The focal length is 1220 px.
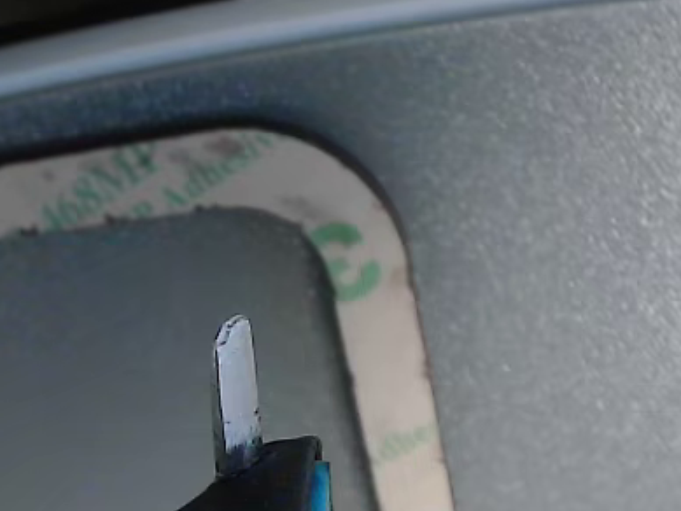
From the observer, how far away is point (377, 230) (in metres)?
0.170

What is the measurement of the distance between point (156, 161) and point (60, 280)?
2.9cm

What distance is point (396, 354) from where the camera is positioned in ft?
0.582

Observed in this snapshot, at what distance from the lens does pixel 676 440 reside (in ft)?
0.602

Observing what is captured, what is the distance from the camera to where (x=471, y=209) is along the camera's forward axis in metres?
0.173

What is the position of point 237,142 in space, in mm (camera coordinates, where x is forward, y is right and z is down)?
(168, -14, -16)

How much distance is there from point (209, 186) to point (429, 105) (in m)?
0.033

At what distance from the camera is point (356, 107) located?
169 mm

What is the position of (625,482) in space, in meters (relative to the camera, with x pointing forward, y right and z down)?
(0.187, 0.045, 0.037)

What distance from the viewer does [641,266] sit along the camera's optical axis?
174mm

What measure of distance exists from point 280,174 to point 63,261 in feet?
0.132

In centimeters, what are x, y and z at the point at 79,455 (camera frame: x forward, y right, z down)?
(19.7, -4.5, 3.4)

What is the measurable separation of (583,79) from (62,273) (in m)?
0.085

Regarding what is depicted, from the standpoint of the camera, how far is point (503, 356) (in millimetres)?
181

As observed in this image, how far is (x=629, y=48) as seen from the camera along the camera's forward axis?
16.2 cm

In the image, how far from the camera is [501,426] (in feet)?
0.610

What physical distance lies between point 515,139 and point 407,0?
0.025 meters

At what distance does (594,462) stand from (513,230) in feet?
0.137
